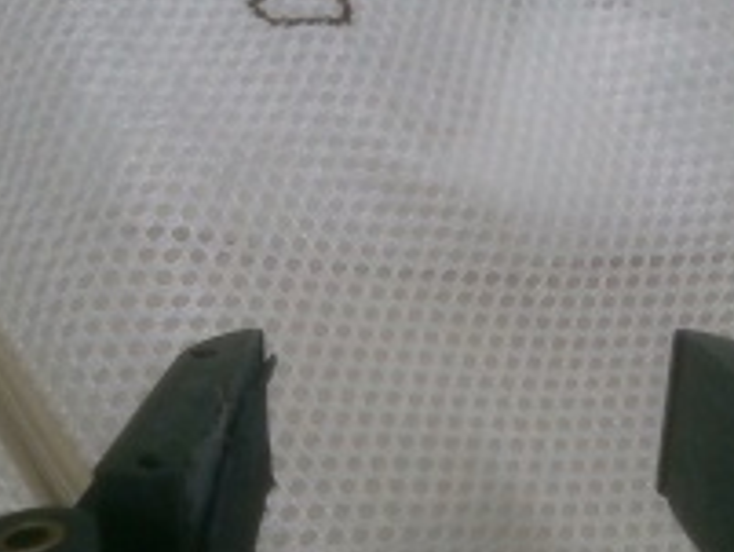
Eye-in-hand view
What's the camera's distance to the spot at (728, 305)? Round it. 7 in
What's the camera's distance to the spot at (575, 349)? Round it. 6 in
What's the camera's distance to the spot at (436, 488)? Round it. 6 in
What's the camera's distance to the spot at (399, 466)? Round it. 6 in
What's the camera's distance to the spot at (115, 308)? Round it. 6 in
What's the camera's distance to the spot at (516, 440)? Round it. 6 in
